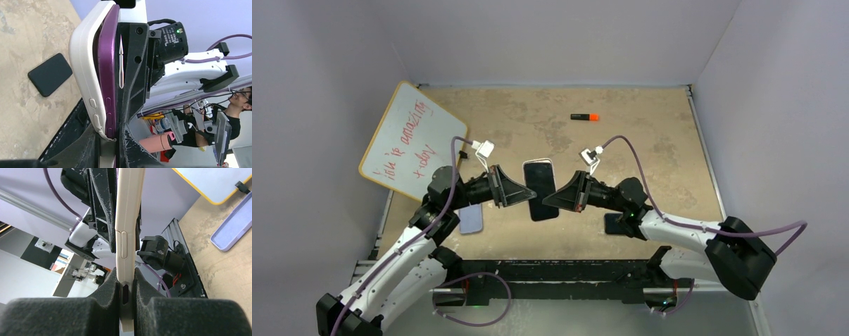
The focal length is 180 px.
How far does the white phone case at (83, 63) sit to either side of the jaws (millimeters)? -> 9 mm to the left
